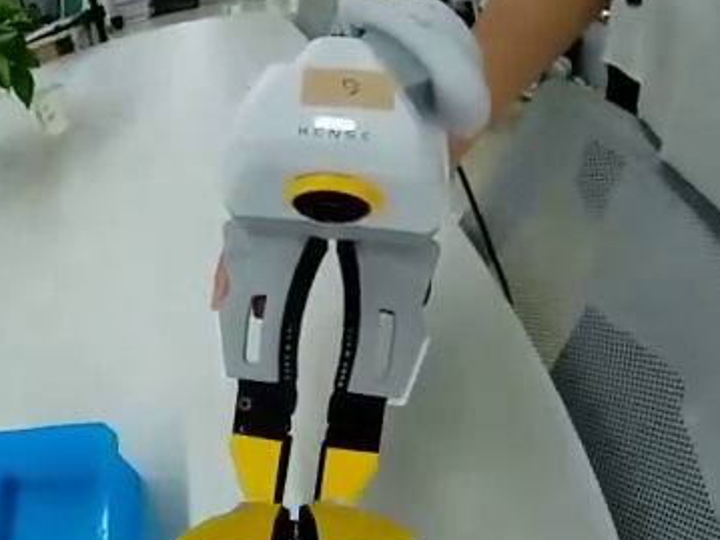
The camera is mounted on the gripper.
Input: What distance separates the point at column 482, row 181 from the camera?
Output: It's roughly 37.8 cm from the lens.
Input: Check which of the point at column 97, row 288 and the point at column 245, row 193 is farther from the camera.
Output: The point at column 97, row 288 sits farther back.
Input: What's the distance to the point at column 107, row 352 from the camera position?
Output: The camera is 26.0 cm from the point at column 107, row 352.
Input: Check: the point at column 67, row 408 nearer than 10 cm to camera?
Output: No
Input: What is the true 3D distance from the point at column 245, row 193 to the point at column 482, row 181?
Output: Approximately 30.2 cm.
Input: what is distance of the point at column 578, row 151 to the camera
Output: About 30.1 cm from the camera.
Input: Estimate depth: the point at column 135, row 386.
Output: 24.2 cm, roughly.
